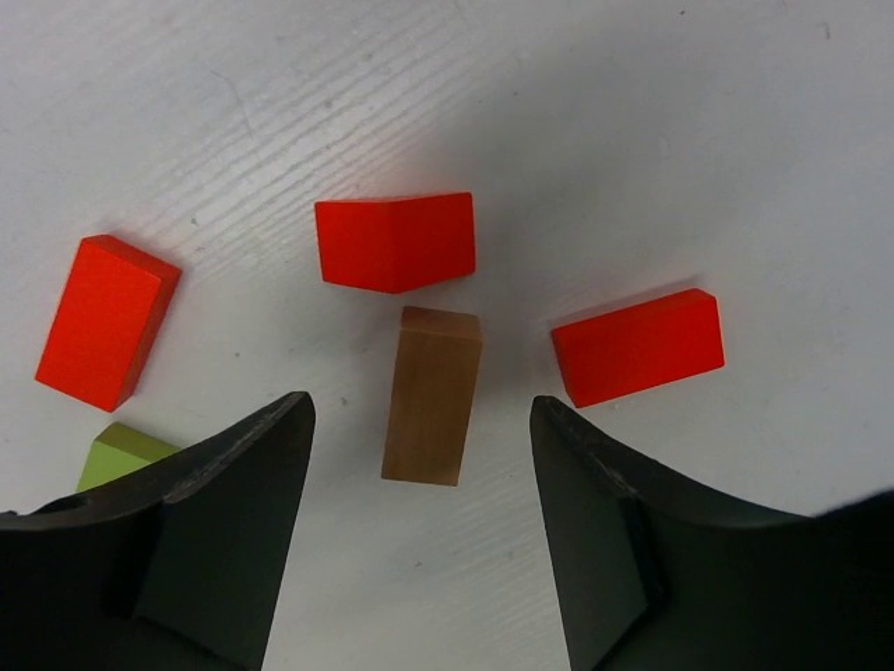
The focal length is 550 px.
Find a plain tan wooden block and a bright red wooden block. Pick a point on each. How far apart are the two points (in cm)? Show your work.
Plain tan wooden block: pixel (439, 350), depth ≈ 15.5 cm
Bright red wooden block: pixel (393, 245), depth ≈ 14.7 cm
Offset in the image plane ≈ 3.1 cm
Depth offset = 15.5 − 14.7 = 0.8 cm
Straight-line distance = √(offset in the image plane² + depth offset²) = √(3.1² + 0.8²) = 3.2 cm
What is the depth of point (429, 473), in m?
0.169
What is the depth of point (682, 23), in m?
0.152
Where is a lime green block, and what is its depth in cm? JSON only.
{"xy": [122, 450], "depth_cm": 17.6}
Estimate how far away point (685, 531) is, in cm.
5.7
